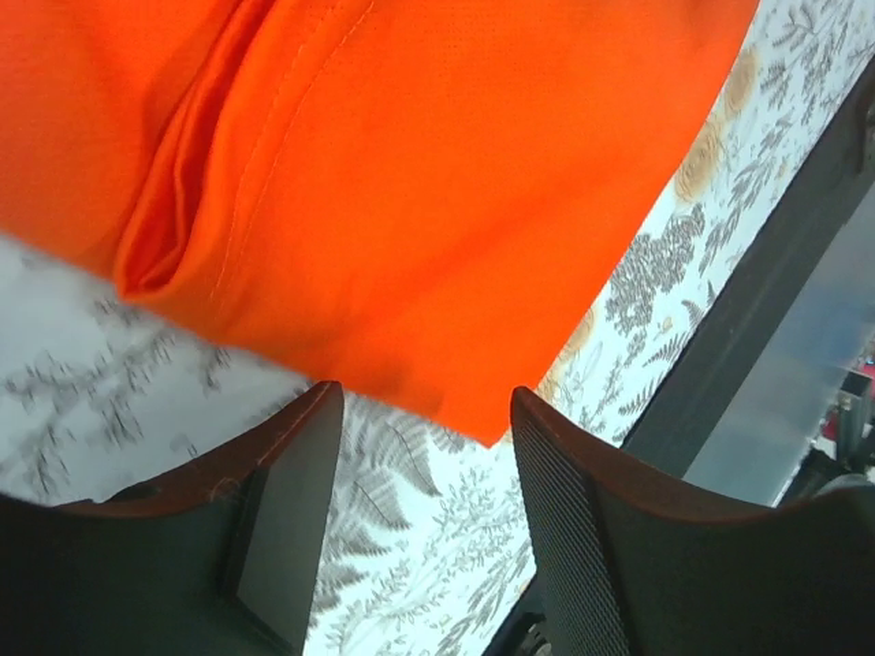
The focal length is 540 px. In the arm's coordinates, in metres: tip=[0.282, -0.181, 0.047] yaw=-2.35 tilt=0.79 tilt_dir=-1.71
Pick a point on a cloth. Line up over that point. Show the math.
Cloth: at (342, 187)
Going straight down, the gripper lands at: (364, 358)
Offset right in the picture ≈ -0.004 m
Offset up in the picture ≈ 0.054 m
Picture right, in the arm's axes = (cos(yaw), sin(yaw)) = (cos(-2.35), sin(-2.35)) = (-0.703, -0.711)
Picture up, in the arm's axes = (-sin(yaw), cos(yaw)) = (0.711, -0.703)
Move = offset right × picture right + offset up × picture up = -0.004 × (-0.703, -0.711) + 0.054 × (0.711, -0.703) = (0.041, -0.035) m
Goal = tip + move = (0.282, -0.181) + (0.041, -0.035) = (0.323, -0.216) m
Distance to move = √(0.041² + (-0.035)²) = 0.054 m
Lined up already (within 0.02 m)? 0.054 ≥ 0.02, so no
